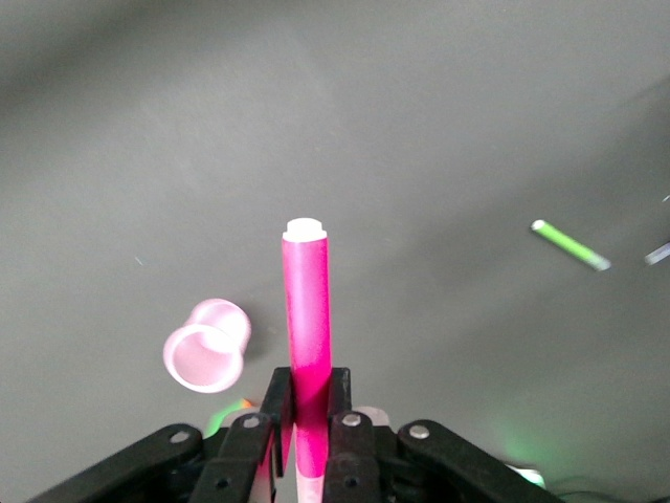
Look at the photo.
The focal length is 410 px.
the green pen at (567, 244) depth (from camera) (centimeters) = 57.5
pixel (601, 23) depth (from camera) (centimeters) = 51.0
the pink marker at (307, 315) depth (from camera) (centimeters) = 13.7
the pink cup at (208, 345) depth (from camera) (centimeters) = 54.7
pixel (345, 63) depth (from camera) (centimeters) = 50.9
